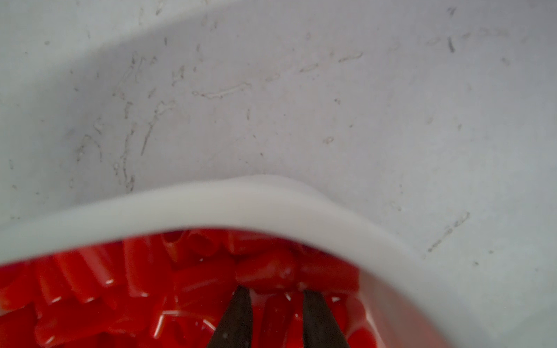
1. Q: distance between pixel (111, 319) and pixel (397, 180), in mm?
131 millimeters
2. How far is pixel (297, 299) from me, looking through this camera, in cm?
8.9 centimeters
